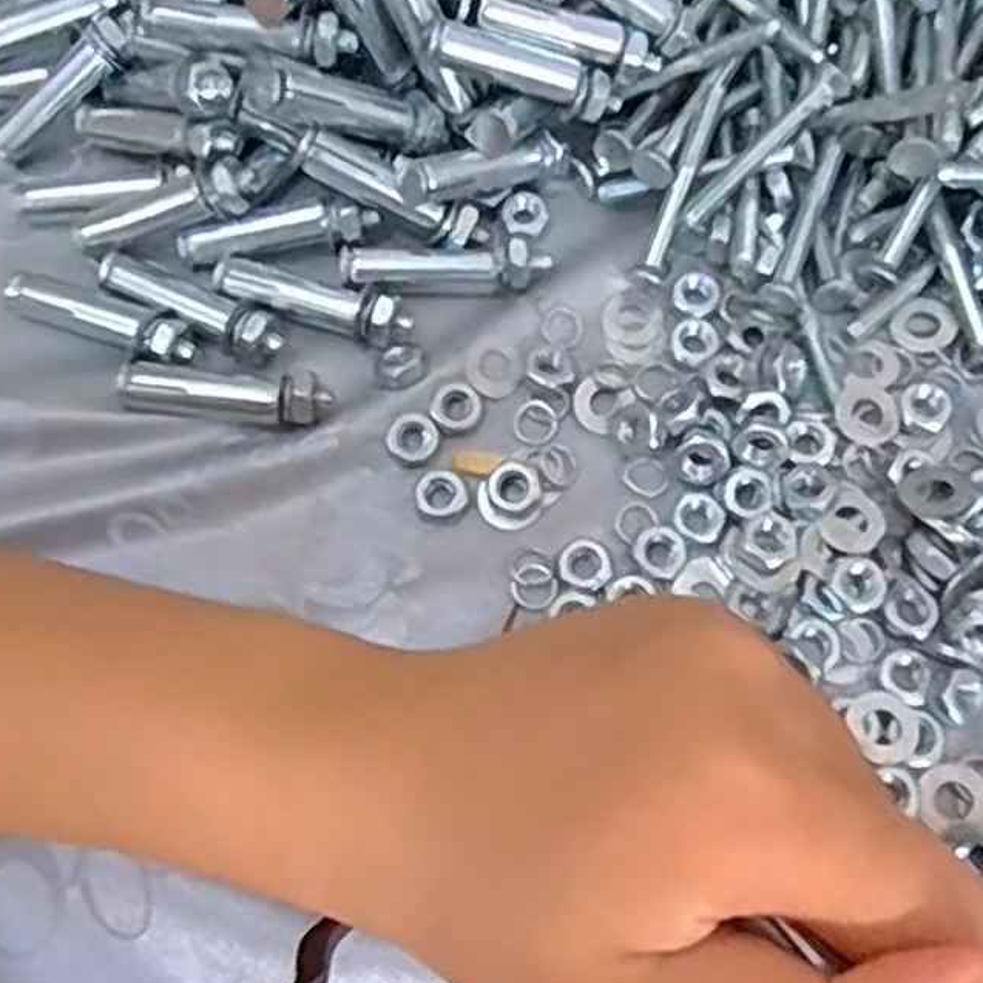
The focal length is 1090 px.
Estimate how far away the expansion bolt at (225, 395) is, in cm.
28.0
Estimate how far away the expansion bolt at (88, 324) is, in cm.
28.9
